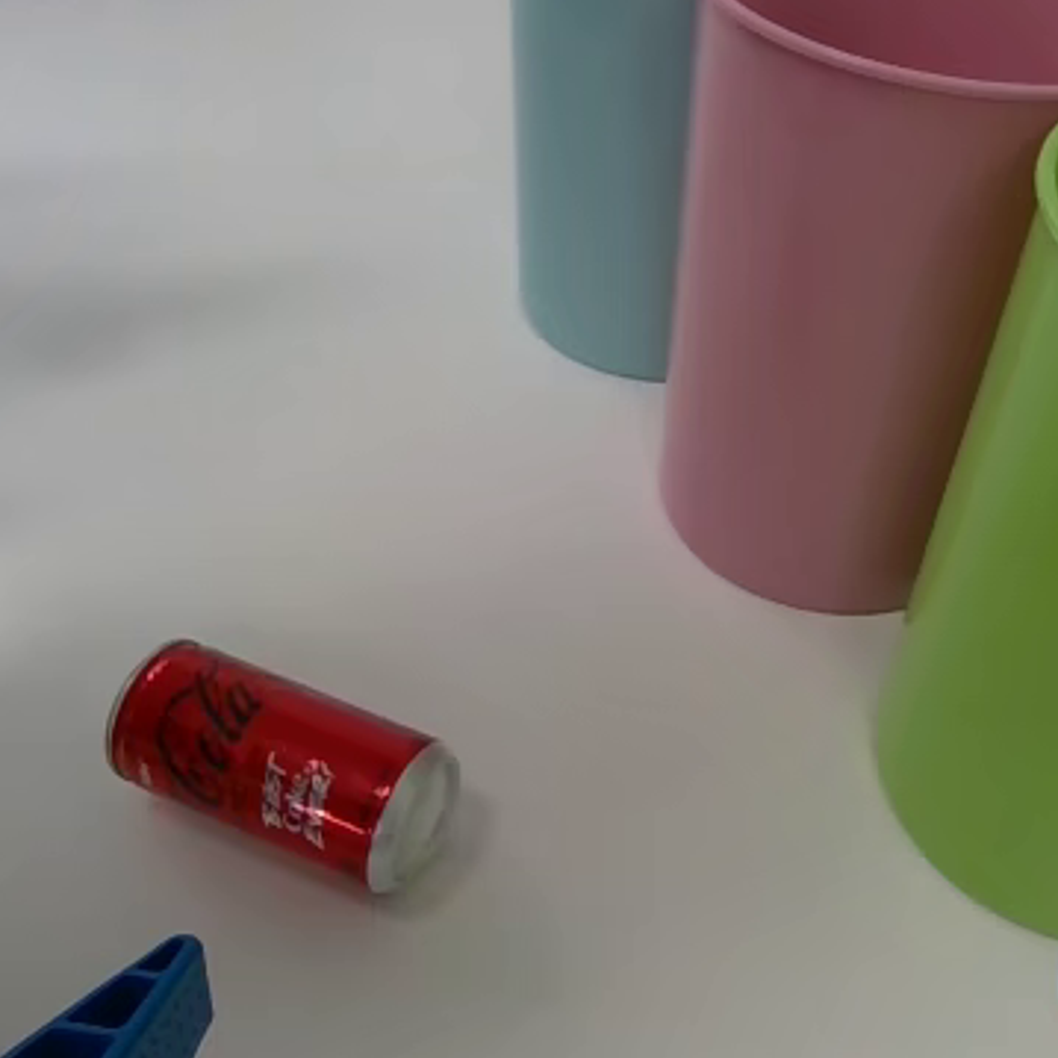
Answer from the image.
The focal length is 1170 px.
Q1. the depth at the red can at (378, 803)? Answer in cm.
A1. 34.8 cm

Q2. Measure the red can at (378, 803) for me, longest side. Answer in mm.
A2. 114 mm

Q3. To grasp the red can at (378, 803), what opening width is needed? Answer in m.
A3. 0.049 m

